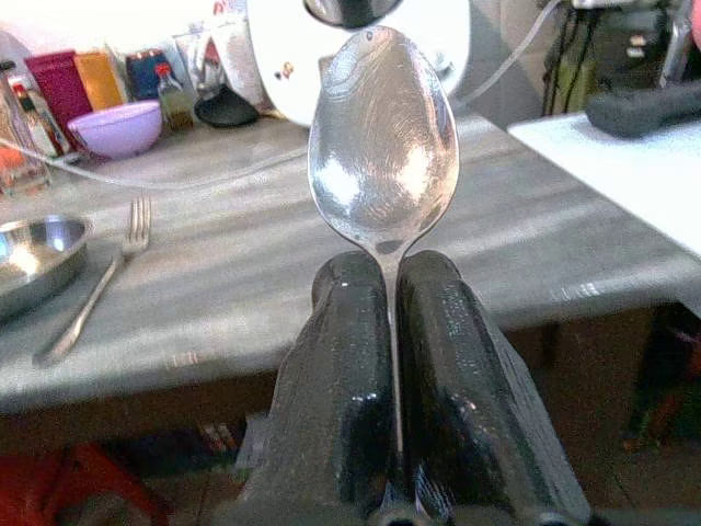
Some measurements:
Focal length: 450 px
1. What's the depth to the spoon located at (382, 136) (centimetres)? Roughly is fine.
12 cm
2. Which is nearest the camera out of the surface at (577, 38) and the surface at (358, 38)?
the surface at (358, 38)
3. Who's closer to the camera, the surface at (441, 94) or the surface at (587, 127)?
the surface at (441, 94)
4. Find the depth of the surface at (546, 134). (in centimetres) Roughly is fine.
48 cm
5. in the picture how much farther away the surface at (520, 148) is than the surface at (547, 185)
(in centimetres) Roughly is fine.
8 cm
